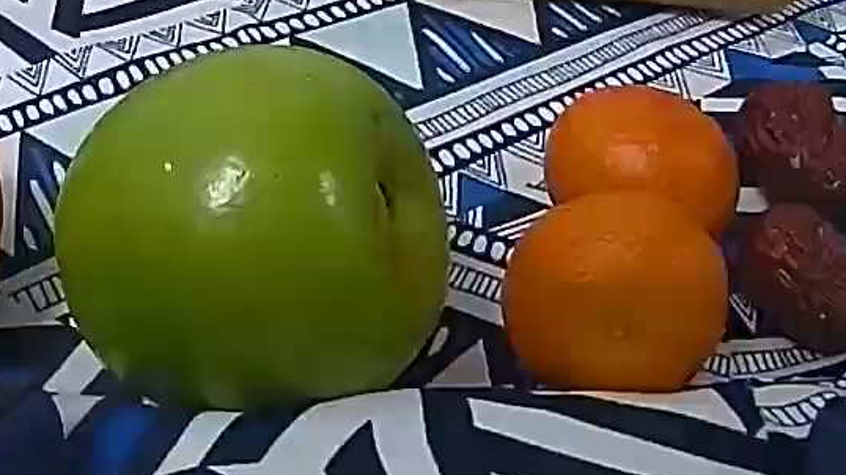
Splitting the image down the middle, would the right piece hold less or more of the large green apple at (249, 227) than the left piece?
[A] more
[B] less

[B]

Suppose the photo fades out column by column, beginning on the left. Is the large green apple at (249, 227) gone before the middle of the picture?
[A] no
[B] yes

[B]

